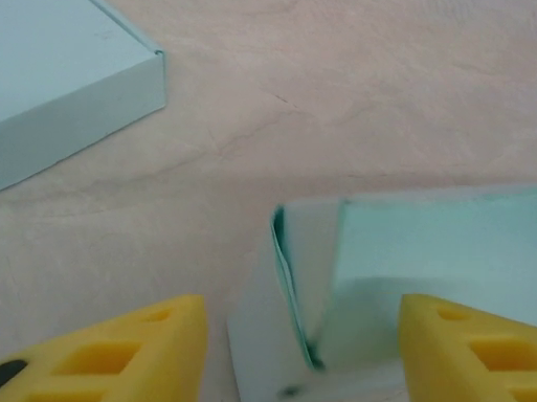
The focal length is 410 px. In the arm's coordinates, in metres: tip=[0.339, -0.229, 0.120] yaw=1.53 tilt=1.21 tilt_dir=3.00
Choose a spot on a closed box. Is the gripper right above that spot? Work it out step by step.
Closed box: at (44, 76)
Spot straight below the gripper: (302, 317)
Offset right in the picture ≈ -0.114 m
Offset up in the picture ≈ 0.130 m
Picture right, in the arm's axes = (cos(yaw), sin(yaw)) = (cos(1.53), sin(1.53)) = (0.041, 0.999)
Picture up, in the arm's axes = (-sin(yaw), cos(yaw)) = (-0.999, 0.041)
Move = offset right × picture right + offset up × picture up = -0.114 × (0.041, 0.999) + 0.130 × (-0.999, 0.041) = (-0.135, -0.109) m
Target = tip + move = (0.339, -0.229) + (-0.135, -0.109) = (0.204, -0.338) m
Length of the move = √((-0.135)² + (-0.109)²) = 0.174 m
Lined up (within 0.02 m)? 0.174 ≥ 0.02, so no
